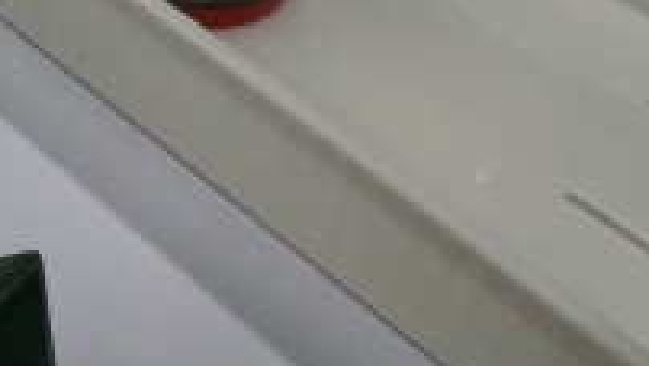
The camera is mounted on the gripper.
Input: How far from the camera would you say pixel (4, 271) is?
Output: I'd say 8.2 centimeters.
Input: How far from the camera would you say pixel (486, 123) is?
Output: I'd say 20.7 centimeters.
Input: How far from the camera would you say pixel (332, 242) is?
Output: I'd say 14.8 centimeters.
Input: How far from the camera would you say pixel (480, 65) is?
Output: I'd say 22.6 centimeters.
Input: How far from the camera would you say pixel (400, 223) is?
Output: I'd say 13.2 centimeters.
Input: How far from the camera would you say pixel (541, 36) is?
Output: I'd say 24.5 centimeters.
